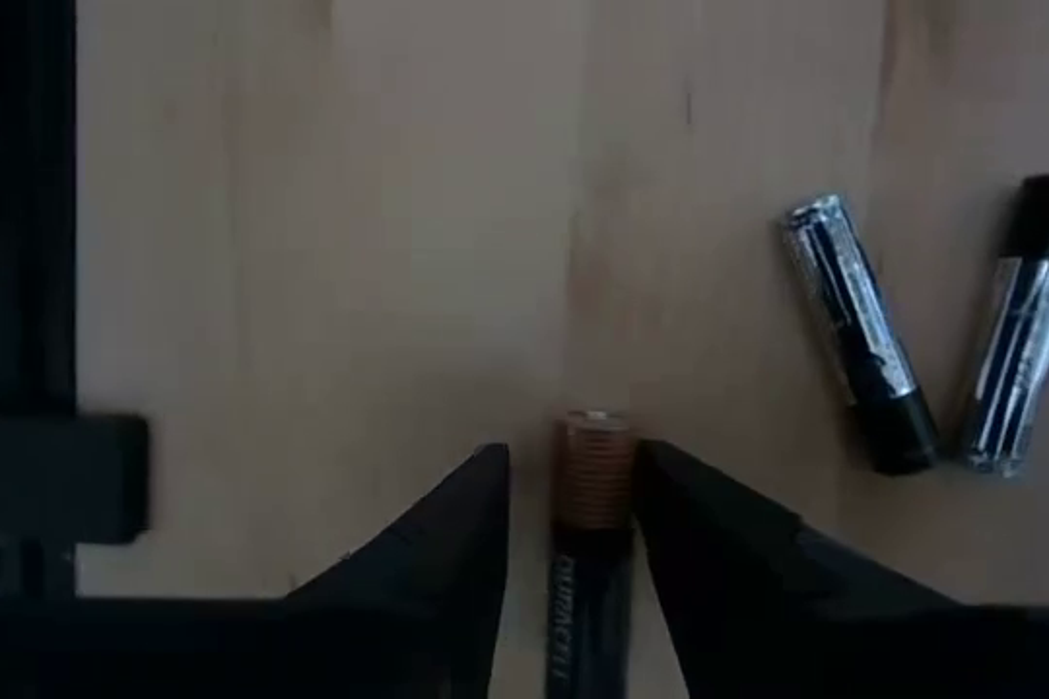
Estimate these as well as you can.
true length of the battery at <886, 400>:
4.0 centimeters
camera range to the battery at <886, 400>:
8.6 centimeters
